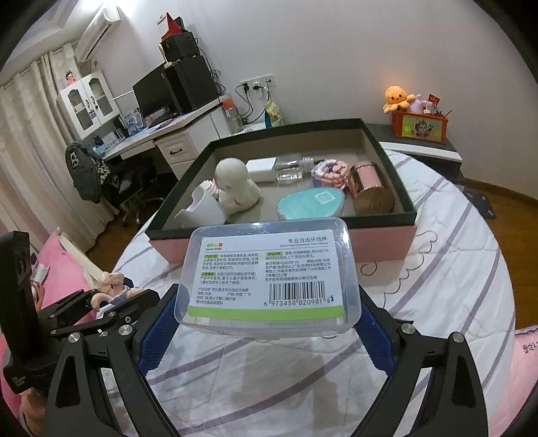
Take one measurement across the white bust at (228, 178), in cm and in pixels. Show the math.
Actual size ≈ 7.2 cm
Edges: (219, 161), (247, 210)
Size in pixels = √((247 - 219)² + (210 - 161)²) = 56 px
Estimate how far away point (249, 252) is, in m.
0.102
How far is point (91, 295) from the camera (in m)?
0.146
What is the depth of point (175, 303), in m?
0.094
